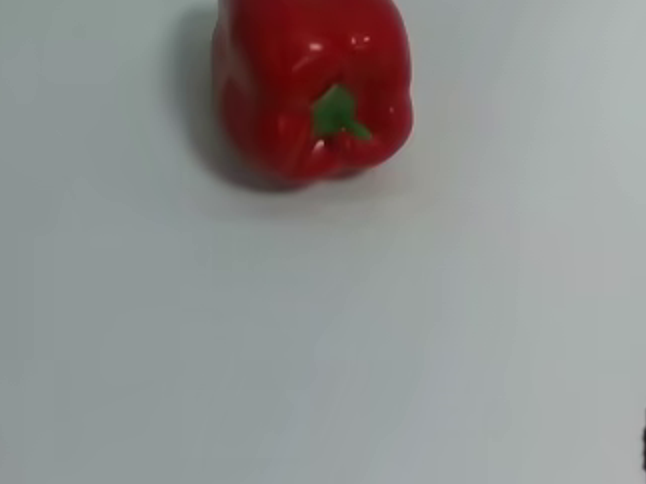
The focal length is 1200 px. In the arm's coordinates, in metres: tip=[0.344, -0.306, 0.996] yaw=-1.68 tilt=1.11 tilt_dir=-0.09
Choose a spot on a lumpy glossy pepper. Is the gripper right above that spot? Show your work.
Lumpy glossy pepper: at (317, 75)
Spot straight below the gripper: below the picture
Offset right in the picture: about 0.036 m
Offset up in the picture: about 0.224 m
Picture right, in the arm's axes = (cos(yaw), sin(yaw)) = (cos(-1.68), sin(-1.68)) = (-0.109, -0.994)
Picture up, in the arm's axes = (-sin(yaw), cos(yaw)) = (0.994, -0.109)
Move = offset right * picture right + offset up * picture up = 0.036 * (-0.109, -0.994) + 0.224 * (0.994, -0.109) = (0.219, -0.060) m
New position = tip + move = (0.344, -0.306) + (0.219, -0.060) = (0.563, -0.366) m
Length of the move = sqrt(0.219^2 + (-0.060)^2) = 0.227 m
Lined up (within 0.02 m)? 0.227 >= 0.02, so no
